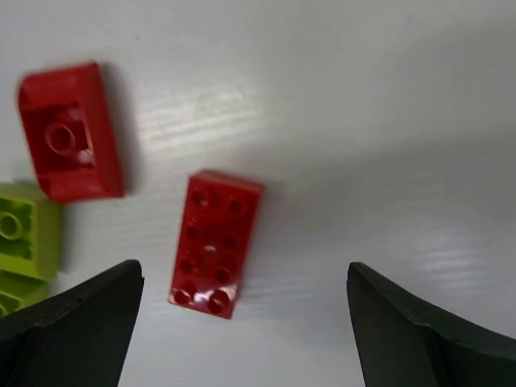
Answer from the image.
The red lego at <61, 101> has a width of 4 centimeters.
The camera depth at the red lego at <61, 101> is 17 centimeters.
Measured end to end, the red lego at <61, 101> is approximately 6 centimeters.
